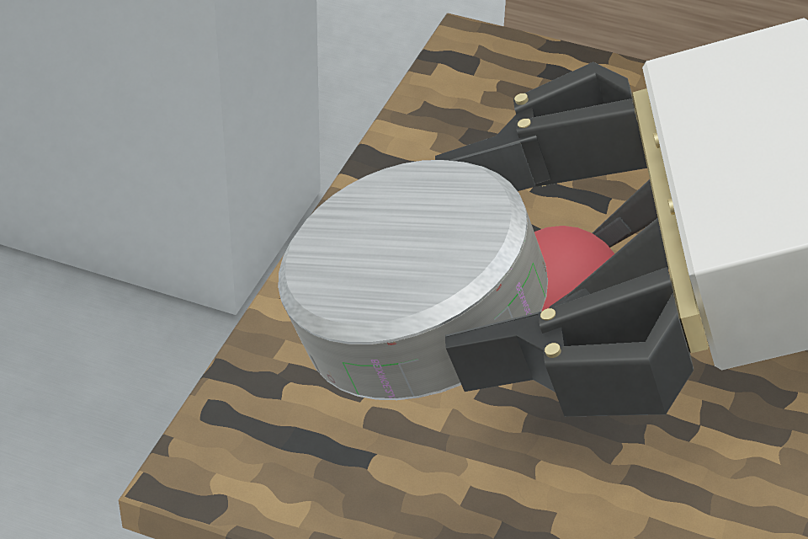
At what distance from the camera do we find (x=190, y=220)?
6.356ft

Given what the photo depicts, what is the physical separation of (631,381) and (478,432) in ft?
1.708

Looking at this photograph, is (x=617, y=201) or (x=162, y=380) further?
(x=162, y=380)

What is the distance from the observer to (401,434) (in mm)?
994

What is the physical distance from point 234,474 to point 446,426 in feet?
0.427

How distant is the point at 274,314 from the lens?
1067 mm

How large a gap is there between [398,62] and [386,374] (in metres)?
1.916

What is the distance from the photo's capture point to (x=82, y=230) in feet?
6.635

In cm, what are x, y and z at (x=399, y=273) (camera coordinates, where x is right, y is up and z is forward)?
(-0.1, -0.1, 52.7)

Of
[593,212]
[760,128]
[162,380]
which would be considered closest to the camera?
[760,128]

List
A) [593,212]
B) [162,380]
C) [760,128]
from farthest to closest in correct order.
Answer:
[162,380] > [593,212] > [760,128]

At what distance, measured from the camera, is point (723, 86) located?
538 millimetres

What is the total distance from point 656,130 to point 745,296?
8.9cm

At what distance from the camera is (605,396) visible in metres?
0.488

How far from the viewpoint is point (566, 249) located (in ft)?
2.787

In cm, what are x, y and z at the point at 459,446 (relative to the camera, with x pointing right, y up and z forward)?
(3.3, -10.5, 98.8)

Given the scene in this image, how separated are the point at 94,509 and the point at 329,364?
1.322 meters

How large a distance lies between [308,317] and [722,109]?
0.147 meters

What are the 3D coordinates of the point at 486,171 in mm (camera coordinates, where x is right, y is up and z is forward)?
(27, 32, 551)

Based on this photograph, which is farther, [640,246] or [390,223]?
[640,246]

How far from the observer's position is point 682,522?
0.949 meters

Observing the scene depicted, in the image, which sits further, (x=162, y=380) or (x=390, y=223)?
(x=162, y=380)

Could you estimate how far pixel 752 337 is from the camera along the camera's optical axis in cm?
49.7
